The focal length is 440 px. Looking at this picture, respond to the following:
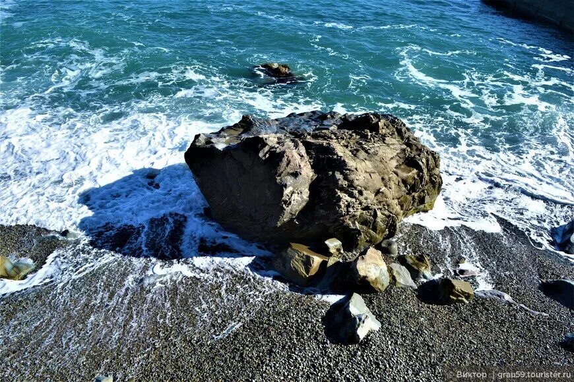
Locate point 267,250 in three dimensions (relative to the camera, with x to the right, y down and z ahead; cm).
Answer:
(-53, 163, 1194)

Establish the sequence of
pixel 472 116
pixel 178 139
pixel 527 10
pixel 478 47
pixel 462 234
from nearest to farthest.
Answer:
pixel 462 234
pixel 178 139
pixel 472 116
pixel 478 47
pixel 527 10

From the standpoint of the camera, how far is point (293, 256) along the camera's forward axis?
11000mm

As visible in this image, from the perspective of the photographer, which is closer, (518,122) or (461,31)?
(518,122)

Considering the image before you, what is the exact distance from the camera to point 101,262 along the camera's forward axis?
11.3 meters

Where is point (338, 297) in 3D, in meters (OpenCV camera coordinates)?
(1.24, 2.54, 10.44)

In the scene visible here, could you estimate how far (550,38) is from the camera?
3181cm

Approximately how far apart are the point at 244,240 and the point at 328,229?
2.41 meters

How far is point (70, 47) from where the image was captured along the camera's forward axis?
82.0 ft

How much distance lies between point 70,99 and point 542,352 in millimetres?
20134

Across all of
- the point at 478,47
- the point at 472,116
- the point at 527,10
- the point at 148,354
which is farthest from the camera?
the point at 527,10

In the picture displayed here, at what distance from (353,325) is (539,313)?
15.6ft

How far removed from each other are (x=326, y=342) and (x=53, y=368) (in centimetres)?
552

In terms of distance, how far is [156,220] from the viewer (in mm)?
12914

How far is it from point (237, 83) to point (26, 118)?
377 inches

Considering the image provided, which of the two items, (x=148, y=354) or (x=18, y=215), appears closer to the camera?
(x=148, y=354)

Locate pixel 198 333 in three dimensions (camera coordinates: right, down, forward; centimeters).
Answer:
(-191, 308, 944)

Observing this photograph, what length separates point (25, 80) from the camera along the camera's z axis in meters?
21.4

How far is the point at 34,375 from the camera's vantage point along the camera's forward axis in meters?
8.59

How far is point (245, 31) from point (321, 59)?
625cm

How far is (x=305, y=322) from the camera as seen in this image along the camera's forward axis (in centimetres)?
970

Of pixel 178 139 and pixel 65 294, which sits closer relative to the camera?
pixel 65 294

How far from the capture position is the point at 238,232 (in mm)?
12359
